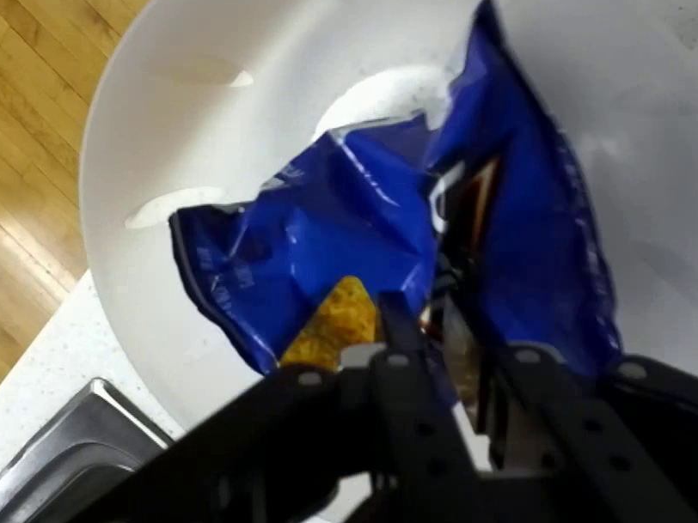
### The packet at (350, 209): more than 10 cm from the lens or not?
A. No
B. Yes
B

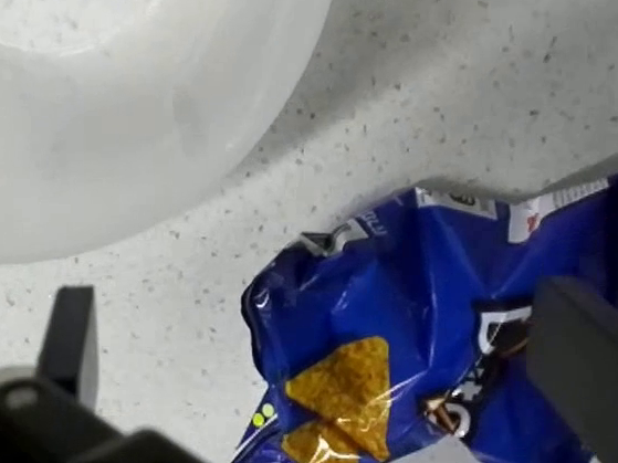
### Point (598, 367): more than 10 cm from the lens or not?
A. Yes
B. No
A

